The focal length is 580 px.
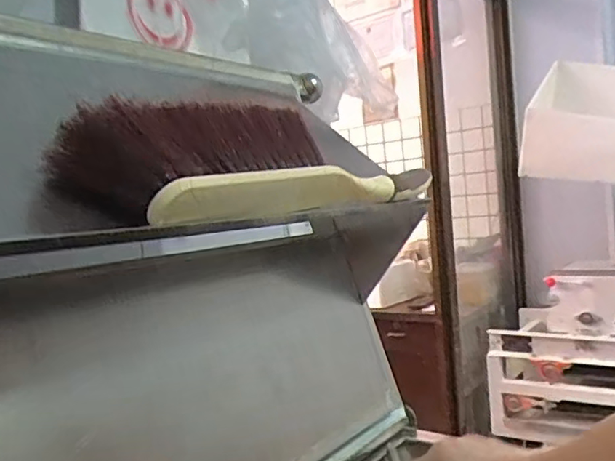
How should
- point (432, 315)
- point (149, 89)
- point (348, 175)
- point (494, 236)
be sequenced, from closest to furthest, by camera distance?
1. point (348, 175)
2. point (149, 89)
3. point (432, 315)
4. point (494, 236)

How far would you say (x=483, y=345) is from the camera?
7.117ft

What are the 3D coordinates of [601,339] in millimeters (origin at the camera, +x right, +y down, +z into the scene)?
(890, 331, 1752)

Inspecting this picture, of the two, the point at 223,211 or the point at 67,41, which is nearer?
the point at 223,211

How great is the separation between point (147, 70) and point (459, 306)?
1.807m

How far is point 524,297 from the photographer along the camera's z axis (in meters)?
2.199

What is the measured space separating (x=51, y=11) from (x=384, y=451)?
23.61 inches

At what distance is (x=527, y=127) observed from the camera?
1.819 meters

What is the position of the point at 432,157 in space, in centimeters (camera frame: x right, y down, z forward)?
(42.6, -24.8, 196.6)

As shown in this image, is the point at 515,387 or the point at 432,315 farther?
the point at 432,315

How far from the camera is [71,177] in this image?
29.9 cm

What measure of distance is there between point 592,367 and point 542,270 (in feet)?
1.692

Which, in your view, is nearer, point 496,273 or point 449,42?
point 496,273

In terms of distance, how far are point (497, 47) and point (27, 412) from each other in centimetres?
224.3

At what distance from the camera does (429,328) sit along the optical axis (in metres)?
2.223

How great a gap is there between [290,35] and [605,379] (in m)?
1.436

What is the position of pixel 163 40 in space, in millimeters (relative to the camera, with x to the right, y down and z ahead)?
(-222, -294, 894)

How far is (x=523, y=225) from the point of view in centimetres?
223.2

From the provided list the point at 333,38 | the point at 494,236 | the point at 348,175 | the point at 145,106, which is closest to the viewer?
the point at 145,106

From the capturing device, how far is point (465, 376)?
2.170 metres

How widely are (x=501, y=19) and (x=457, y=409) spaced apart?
1554mm

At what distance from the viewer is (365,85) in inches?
44.26

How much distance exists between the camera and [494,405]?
1904 mm
